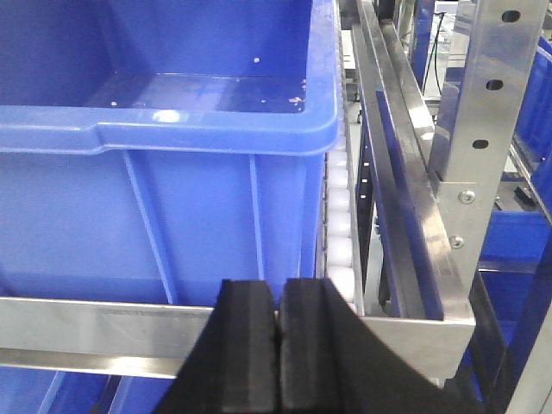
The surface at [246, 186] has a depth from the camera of 242 mm.
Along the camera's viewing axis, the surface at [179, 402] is 69 mm out.
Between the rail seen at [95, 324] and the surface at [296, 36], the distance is 467 mm.
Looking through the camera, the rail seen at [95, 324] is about 319 mm away.
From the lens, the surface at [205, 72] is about 668 mm away.
